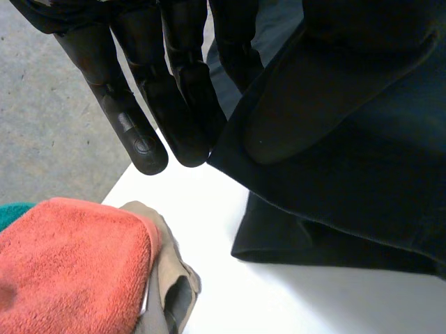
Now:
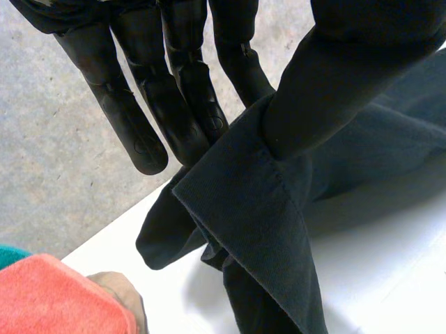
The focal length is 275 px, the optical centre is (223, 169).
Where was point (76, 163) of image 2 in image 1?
[65, 125]
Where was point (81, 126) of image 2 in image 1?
[55, 84]
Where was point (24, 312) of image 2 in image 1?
[47, 245]
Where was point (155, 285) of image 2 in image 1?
[172, 201]
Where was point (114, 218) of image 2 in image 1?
[123, 171]
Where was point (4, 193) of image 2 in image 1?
[6, 171]
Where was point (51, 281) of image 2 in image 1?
[65, 216]
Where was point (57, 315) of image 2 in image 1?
[78, 241]
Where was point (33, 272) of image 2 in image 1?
[45, 214]
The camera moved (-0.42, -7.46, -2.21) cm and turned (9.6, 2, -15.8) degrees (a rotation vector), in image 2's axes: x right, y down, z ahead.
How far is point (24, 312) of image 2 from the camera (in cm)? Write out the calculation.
Same point in image 1: (47, 245)
Lens distortion: small
With the camera's turn undone = (47, 245) rotated by (-9.6, -2, 15.8) degrees = (3, 242)
Parallax in y = 242 - 312 = -70 px
Pixels from centre = 242 - 169 = 73 px
Depth = (focal length · move down - pixels from centre · move ahead) / parallax = (275 · (-7.46) - 73 · (-2.21)) / (-70) = (-2051.5 - (-161.33)) / (-70) = -1890.17 / (-70) = 27.0 cm
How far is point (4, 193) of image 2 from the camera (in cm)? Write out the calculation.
Same point in image 1: (6, 171)
Lens distortion: small
With the camera's turn undone = (6, 171) rotated by (-9.6, -2, 15.8) degrees = (-8, 155)
Parallax in y = 155 - 193 = -38 px
Pixels from centre = 155 - 169 = -14 px
Depth = (focal length · move down - pixels from centre · move ahead) / parallax = (275 · (-7.46) - (-14) · (-2.21)) / (-38) = (-2051.5 - 30.94) / (-38) = -2082.44 / (-38) = 54.8 cm
